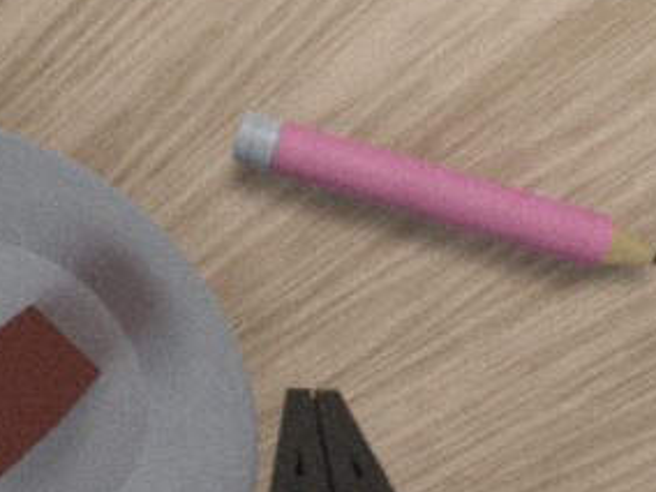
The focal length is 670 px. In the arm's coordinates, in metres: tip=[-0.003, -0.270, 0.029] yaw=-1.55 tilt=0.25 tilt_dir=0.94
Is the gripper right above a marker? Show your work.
Marker: pixel (437, 192)
Spot straight below the gripper: (344, 235)
Error right in the picture: about 0.026 m
Error up in the picture: about 0.019 m
Picture right, in the arm's axes = (cos(yaw), sin(yaw)) = (cos(-1.55), sin(-1.55)) = (0.021, -1.000)
Picture up, in the arm's axes = (-sin(yaw), cos(yaw)) = (1.000, 0.021)
Move = error right * picture right + error up * picture up = 0.026 * (0.021, -1.000) + 0.019 * (1.000, 0.021) = (0.020, -0.026) m
Target = tip + move = (-0.003, -0.270) + (0.020, -0.026) = (0.017, -0.296) m
Length of the move = sqrt(0.020^2 + (-0.026)^2) = 0.033 m
Lined up (within 0.02 m)? 0.033 >= 0.02, so no
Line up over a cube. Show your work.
Cube: pixel (10, 391)
Spot straight below the gripper: (344, 235)
Error right in the picture: about -0.100 m
Error up in the picture: about -0.049 m
Picture right, in the arm's axes = (cos(yaw), sin(yaw)) = (cos(-1.55), sin(-1.55)) = (0.021, -1.000)
Picture up, in the arm's axes = (-sin(yaw), cos(yaw)) = (1.000, 0.021)
Move = error right * picture right + error up * picture up = -0.100 * (0.021, -1.000) + (-0.049) * (1.000, 0.021) = (-0.051, 0.099) m
Target = tip + move = (-0.003, -0.270) + (-0.051, 0.099) = (-0.054, -0.171) m
Length of the move = sqrt((-0.051)^2 + 0.099^2) = 0.111 m
Lined up before the move (within 0.02 m)? 0.111 >= 0.02, so no
